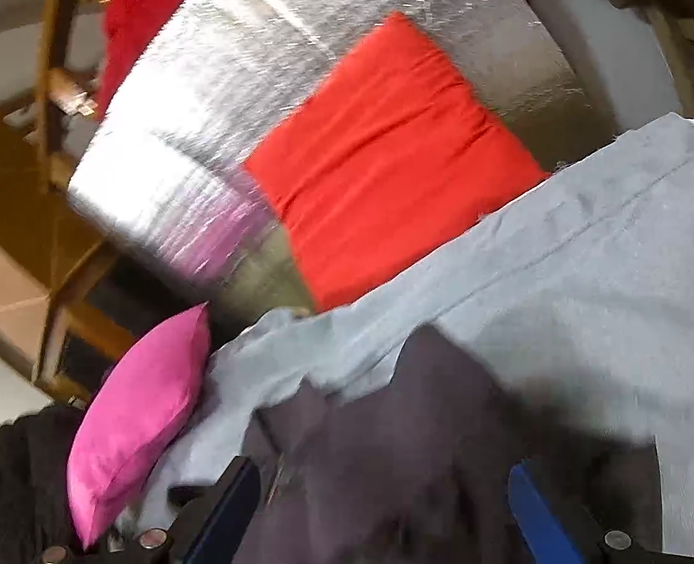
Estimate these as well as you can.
The point at (x=224, y=362) sits fifty-four centimetres from the camera.
The point at (x=523, y=373) sits twenty-four centimetres from the camera.
The point at (x=200, y=195) sits seventy-eight centimetres from the camera.
The point at (x=360, y=375) sits thirty-nine centimetres from the camera.
